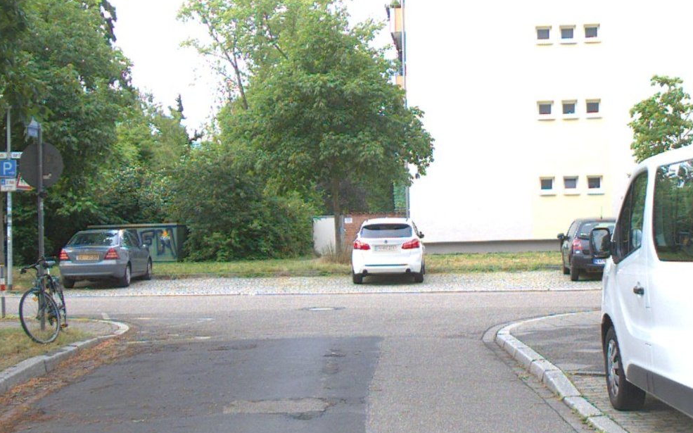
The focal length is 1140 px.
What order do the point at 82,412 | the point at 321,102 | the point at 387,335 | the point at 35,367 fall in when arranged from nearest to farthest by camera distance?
the point at 82,412 < the point at 35,367 < the point at 387,335 < the point at 321,102

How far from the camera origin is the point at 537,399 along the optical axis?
10064 millimetres

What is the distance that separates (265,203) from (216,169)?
265cm

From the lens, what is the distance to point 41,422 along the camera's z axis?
9.81m

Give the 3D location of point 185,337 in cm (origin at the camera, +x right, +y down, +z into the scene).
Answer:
(-232, 166, 1644)

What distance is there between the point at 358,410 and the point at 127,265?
21196 mm

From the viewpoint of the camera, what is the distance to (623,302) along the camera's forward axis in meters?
8.70

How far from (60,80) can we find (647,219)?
2370cm

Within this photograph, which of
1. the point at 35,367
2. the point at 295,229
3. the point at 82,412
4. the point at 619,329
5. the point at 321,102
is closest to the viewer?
the point at 619,329

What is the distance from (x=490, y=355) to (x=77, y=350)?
5269mm

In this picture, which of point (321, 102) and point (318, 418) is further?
point (321, 102)

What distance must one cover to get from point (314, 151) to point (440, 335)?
58.2ft

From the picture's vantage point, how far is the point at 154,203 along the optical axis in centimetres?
4419

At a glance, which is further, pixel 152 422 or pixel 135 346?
pixel 135 346

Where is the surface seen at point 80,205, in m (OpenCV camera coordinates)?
(-9.47, -0.37, 40.73)

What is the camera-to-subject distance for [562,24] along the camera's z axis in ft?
142

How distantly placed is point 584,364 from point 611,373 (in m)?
1.93

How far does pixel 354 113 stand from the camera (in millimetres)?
33133

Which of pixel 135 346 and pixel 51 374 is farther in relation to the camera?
pixel 135 346

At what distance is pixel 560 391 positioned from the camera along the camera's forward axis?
33.7ft

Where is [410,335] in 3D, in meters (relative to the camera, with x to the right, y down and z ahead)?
(0.87, 1.55, 15.43)

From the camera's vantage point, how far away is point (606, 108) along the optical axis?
142 feet

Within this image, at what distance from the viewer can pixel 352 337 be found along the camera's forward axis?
15105 millimetres
